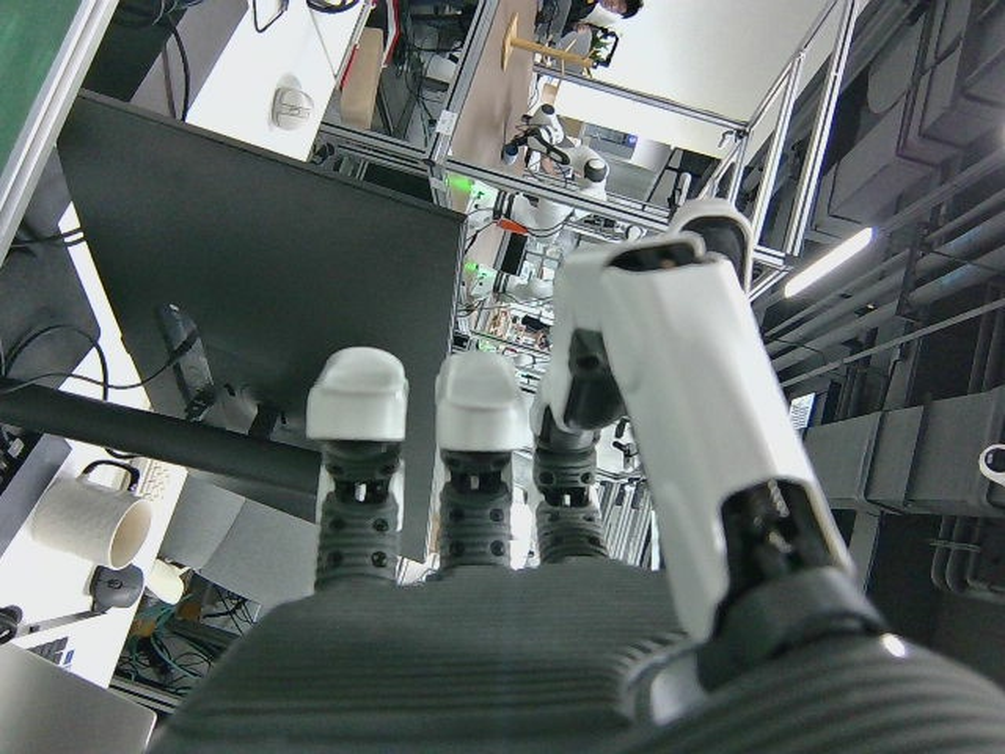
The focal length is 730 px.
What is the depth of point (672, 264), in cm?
11.7
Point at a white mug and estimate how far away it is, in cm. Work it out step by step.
Pixel: (96, 522)
Edge pixels: (48, 490), (147, 528)
Span in the image = sqrt((147 - 48)^2 + (528 - 490)^2) = 106 px
True span ≈ 12.4 cm
Depth = focal length * true span / span in the image = 730 * 12.4 / 106 = 85.4 cm
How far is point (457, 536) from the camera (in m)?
0.199
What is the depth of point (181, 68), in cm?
70.4
